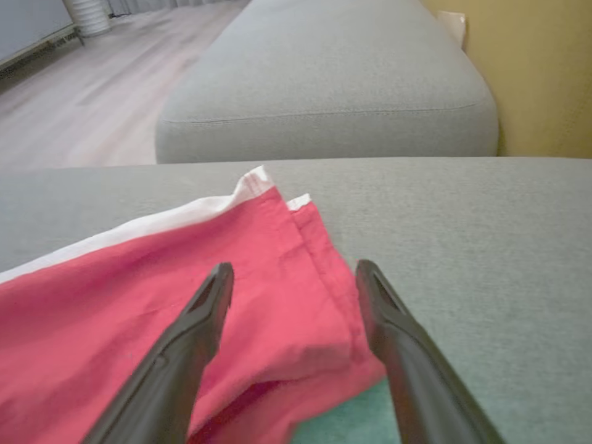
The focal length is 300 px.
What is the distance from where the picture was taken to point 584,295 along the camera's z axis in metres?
0.165

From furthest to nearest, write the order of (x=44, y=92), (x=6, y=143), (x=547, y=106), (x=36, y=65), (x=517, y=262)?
(x=36, y=65) → (x=44, y=92) → (x=6, y=143) → (x=547, y=106) → (x=517, y=262)

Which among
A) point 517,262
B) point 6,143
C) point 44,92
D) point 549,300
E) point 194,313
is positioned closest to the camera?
point 194,313

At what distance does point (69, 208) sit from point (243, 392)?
0.814ft

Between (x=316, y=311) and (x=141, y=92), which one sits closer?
(x=316, y=311)

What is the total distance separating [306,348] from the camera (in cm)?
13.9

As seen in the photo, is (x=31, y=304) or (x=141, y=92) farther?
(x=141, y=92)

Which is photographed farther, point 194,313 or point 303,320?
point 303,320

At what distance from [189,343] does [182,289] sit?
10.9 centimetres

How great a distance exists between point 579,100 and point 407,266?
0.361 meters

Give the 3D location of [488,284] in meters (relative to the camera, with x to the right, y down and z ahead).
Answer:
(0.112, 0.036, 0.175)

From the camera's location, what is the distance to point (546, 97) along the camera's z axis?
1.303ft

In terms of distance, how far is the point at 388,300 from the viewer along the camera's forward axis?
0.090 metres

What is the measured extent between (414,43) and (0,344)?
683mm

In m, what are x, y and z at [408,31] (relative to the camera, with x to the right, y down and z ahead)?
(0.218, -0.369, 0.616)

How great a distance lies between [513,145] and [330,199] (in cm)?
37.8

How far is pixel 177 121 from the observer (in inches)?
19.60

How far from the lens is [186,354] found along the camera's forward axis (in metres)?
0.071

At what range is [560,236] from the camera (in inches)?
7.86

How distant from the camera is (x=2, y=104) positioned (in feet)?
5.733

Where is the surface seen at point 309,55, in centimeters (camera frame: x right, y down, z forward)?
(2.4, -28.8, 54.7)

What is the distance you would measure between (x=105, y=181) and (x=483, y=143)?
0.505 metres

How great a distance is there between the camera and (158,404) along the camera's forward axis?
2.28 inches
